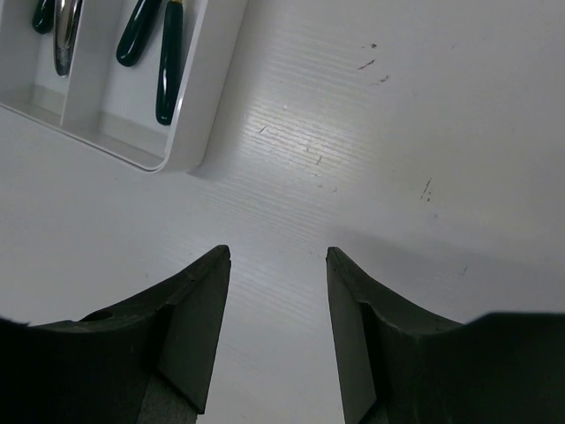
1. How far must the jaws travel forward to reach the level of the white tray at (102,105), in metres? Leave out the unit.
0.166
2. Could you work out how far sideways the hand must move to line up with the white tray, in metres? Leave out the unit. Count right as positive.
-0.150
